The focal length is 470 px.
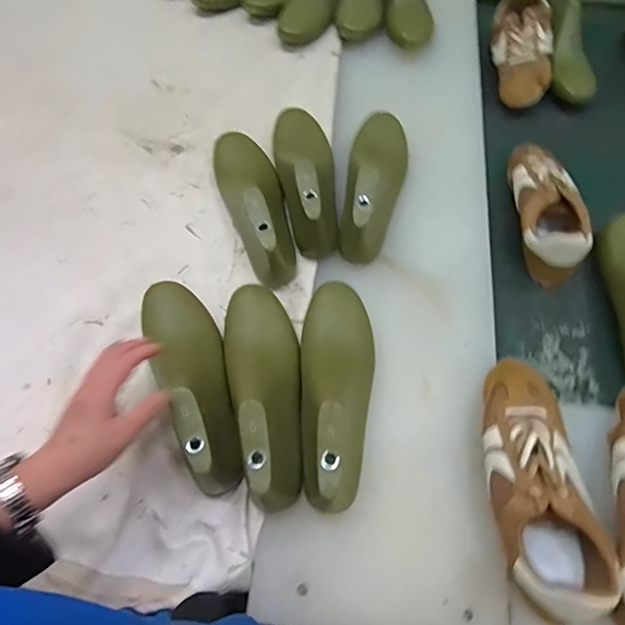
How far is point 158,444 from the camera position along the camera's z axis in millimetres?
500

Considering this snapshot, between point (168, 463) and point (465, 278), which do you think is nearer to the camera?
point (168, 463)

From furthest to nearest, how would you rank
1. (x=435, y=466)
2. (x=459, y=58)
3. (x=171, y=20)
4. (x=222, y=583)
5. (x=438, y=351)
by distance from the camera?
1. (x=171, y=20)
2. (x=459, y=58)
3. (x=438, y=351)
4. (x=435, y=466)
5. (x=222, y=583)

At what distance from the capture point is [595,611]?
0.394m

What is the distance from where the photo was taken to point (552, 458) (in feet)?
1.490

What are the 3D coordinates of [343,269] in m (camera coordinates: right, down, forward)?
(0.040, -0.056, 0.615)

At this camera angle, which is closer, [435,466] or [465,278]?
[435,466]

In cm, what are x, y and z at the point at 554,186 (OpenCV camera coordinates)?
(33.4, -17.4, 65.3)

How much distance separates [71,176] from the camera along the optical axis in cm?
73.2

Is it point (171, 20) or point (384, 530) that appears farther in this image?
point (171, 20)

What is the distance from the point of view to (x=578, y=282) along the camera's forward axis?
2.112ft

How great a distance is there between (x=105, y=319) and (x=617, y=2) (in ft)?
3.494

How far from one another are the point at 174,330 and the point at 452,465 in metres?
0.334

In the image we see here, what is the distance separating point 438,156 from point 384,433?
43.3 centimetres

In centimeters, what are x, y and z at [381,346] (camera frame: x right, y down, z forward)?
(8.2, 4.0, 55.9)

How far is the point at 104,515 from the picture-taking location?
484 mm

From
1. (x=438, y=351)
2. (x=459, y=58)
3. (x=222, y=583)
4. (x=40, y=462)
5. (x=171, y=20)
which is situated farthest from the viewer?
(x=171, y=20)

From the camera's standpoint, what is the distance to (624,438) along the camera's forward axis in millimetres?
470

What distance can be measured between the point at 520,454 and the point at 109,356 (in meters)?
0.398

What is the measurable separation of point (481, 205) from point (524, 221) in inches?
2.41

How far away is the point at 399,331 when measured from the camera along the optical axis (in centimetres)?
57.6

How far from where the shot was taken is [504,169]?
0.724m

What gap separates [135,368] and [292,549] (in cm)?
23.5
